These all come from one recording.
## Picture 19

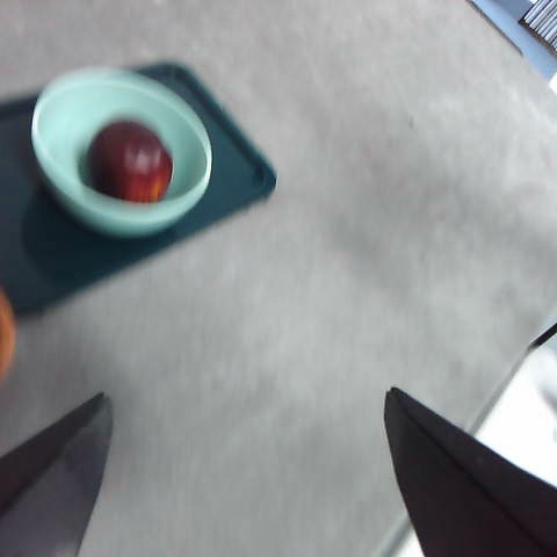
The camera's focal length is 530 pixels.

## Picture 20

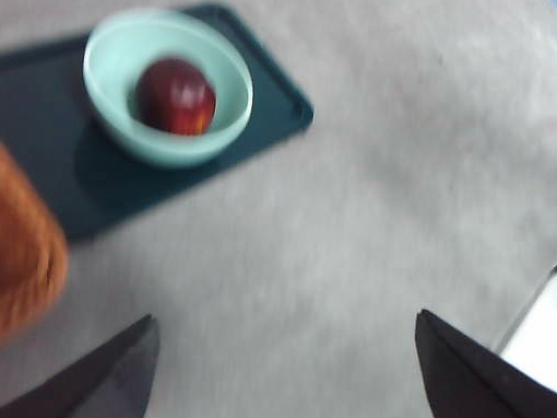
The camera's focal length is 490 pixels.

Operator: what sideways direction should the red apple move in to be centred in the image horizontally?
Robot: right
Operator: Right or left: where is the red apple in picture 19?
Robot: left
